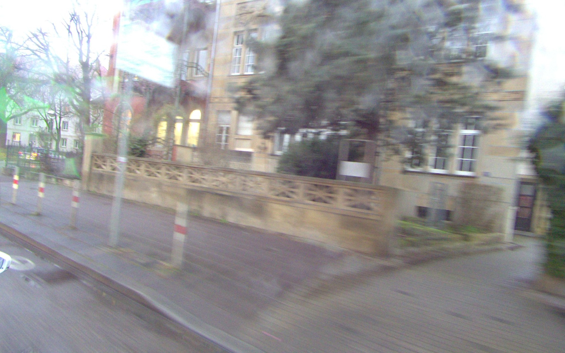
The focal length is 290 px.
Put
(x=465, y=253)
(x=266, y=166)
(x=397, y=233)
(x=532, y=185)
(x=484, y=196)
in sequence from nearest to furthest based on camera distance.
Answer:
(x=397, y=233), (x=465, y=253), (x=484, y=196), (x=266, y=166), (x=532, y=185)

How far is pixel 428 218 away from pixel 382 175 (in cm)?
233

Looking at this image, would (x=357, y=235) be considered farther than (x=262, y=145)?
No

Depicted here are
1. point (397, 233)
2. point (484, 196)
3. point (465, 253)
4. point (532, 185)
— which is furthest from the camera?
point (532, 185)

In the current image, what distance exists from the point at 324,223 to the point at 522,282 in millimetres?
3753

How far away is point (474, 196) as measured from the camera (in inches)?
370

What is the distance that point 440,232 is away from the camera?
7.83m

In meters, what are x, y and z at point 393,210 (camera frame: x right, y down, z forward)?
(2.21, 0.51, 5.84)

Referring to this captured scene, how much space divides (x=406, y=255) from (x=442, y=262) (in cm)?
70

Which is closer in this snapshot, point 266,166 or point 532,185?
point 266,166

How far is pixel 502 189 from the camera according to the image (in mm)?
9740

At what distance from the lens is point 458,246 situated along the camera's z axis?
7.79m

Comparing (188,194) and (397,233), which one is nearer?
(397,233)

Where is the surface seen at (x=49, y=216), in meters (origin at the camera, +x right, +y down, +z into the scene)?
(-5.06, 0.66, 6.28)

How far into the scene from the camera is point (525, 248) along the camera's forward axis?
924 centimetres

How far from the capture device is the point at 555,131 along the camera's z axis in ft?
14.5

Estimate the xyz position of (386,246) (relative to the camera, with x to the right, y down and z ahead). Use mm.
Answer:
(2052, 1197, 5800)

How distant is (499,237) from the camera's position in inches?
377

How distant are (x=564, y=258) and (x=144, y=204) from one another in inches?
387

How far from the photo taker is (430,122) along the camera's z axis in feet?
15.8

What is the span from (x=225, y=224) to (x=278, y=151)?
20.9 ft

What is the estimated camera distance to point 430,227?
27.3 ft

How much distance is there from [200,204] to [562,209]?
296 inches
